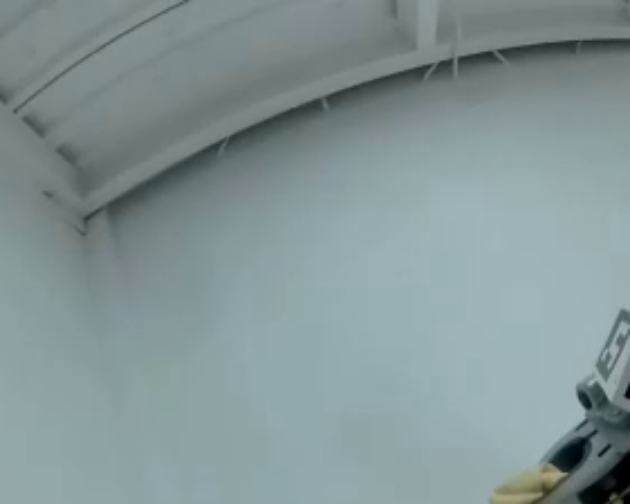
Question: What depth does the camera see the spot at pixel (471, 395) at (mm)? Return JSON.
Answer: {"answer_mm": 1054}

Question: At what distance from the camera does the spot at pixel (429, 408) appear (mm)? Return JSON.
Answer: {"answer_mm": 1051}

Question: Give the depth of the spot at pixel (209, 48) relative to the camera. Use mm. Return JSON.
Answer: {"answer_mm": 1744}

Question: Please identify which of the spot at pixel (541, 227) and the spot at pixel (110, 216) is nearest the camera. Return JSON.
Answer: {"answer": "spot at pixel (541, 227)"}

